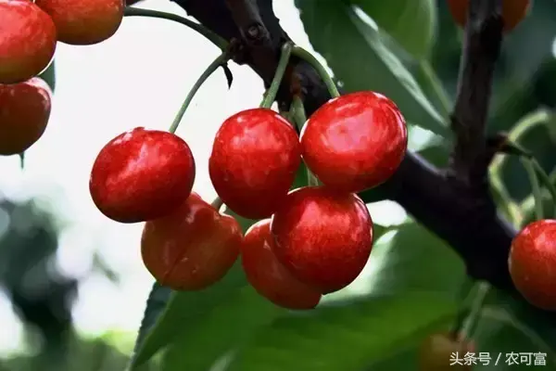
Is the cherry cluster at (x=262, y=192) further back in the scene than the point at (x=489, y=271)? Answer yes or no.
no
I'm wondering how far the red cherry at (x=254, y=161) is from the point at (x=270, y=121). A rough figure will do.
Just about 1 centimetre.
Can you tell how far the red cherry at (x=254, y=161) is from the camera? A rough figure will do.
Its depth is about 24 centimetres.
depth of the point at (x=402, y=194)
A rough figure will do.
About 33 centimetres from the camera.
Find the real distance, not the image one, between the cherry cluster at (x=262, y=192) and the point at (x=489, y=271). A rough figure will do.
Just about 13 centimetres.
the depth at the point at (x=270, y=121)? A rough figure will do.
Close to 25 centimetres.
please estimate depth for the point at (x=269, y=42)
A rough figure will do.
Around 27 centimetres.
